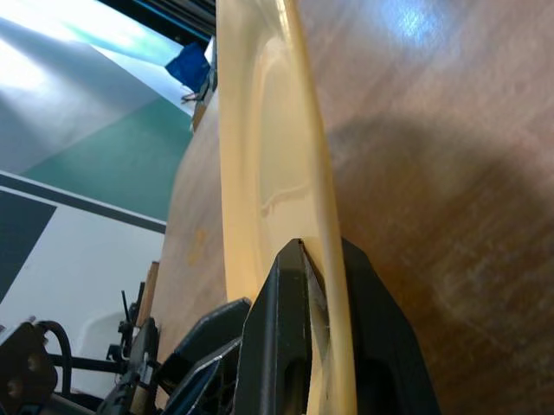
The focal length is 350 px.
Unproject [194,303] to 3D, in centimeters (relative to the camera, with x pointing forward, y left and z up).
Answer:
(32.3, 7.7, -9.2)

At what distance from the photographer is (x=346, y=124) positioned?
0.184 meters

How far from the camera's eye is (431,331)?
10.4 centimetres

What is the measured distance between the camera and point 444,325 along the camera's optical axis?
0.332 ft

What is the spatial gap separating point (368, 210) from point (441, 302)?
0.170 feet

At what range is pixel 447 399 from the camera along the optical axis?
94 millimetres

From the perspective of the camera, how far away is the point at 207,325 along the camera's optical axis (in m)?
0.186

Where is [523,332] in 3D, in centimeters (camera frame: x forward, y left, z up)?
(8.4, -5.9, -3.1)

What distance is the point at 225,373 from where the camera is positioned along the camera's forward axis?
0.139m

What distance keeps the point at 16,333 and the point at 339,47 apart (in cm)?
23.8

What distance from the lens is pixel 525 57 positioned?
0.337 feet

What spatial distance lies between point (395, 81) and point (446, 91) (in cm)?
3.4

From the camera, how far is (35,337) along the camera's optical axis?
178 millimetres

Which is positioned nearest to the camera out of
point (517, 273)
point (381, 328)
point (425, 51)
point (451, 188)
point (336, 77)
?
point (381, 328)

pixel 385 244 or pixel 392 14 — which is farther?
pixel 392 14

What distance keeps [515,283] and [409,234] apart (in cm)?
3.9

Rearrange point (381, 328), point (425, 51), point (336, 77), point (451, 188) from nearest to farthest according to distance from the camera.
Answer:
point (381, 328), point (451, 188), point (425, 51), point (336, 77)

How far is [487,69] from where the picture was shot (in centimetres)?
11.3

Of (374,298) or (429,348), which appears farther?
(429,348)

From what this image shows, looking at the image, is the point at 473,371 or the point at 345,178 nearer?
the point at 473,371

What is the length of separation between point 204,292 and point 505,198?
0.258 meters

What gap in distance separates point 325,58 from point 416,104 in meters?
0.114

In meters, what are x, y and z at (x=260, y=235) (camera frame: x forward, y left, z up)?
(0.178, 0.008, -0.016)
